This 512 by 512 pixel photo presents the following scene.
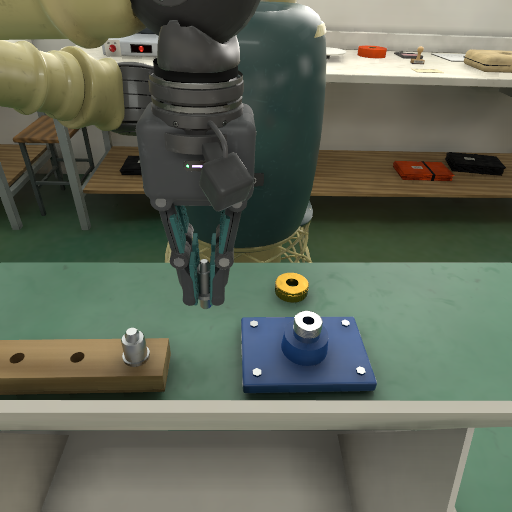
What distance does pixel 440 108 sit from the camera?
8.470 ft

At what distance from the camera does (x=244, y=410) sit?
0.10 m

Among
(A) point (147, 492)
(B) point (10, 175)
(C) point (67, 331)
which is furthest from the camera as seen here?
(B) point (10, 175)

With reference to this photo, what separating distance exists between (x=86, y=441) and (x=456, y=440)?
1.048 ft

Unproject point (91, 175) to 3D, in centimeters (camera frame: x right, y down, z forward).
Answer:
(-92.7, -45.4, 225.1)

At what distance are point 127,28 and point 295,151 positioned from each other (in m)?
0.58

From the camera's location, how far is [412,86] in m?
2.49

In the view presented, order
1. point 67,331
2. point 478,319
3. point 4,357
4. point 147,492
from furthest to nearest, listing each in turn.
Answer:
point 478,319, point 67,331, point 4,357, point 147,492

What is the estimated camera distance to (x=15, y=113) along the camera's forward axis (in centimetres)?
247.3

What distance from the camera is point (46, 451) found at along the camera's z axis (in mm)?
324

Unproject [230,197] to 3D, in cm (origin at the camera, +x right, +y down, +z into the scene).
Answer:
(-1.5, -3.5, 23.7)

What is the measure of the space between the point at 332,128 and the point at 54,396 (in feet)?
8.29

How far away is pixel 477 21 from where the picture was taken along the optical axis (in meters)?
2.30

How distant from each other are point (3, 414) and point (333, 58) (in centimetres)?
226.2

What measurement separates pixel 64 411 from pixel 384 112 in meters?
2.80

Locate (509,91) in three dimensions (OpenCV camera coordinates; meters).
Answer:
(1.356, -0.880, 2.136)

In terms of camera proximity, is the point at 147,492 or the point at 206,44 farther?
the point at 147,492

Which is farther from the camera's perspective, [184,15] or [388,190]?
[388,190]

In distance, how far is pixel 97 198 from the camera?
2451mm

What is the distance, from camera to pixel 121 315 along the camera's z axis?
1.635ft

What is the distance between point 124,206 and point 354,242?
1354 millimetres

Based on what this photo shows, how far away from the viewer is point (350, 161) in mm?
2507

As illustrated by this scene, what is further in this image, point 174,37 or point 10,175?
point 10,175
